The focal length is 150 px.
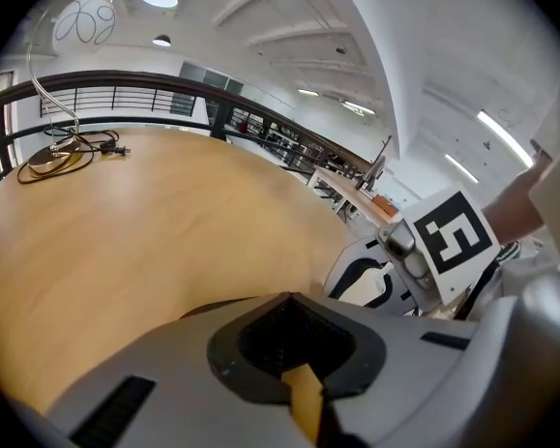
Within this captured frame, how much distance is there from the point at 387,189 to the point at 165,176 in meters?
6.21

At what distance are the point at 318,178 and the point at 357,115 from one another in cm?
535.1

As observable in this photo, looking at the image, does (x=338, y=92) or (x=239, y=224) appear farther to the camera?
(x=338, y=92)

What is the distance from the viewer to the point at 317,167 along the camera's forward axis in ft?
4.04

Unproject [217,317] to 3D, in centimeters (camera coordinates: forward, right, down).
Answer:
(6.4, -3.2, 4.8)

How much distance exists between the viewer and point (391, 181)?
4.48m

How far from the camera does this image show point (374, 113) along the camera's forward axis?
3.67 meters

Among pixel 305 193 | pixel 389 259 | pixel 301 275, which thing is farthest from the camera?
pixel 305 193

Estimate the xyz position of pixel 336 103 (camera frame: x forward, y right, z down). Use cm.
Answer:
(443.8, 213.1, -469.0)

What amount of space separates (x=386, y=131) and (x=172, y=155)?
6.26m

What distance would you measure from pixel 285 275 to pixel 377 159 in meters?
2.65

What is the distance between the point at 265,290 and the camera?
0.18 metres

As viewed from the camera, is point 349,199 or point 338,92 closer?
point 349,199

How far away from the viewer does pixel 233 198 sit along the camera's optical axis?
0.30 m

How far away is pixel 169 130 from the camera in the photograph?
47.5 cm

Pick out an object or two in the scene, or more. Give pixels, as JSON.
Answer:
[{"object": "case", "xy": [200, 311]}]

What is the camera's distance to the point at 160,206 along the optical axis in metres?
0.20

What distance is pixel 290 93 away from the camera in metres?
4.81
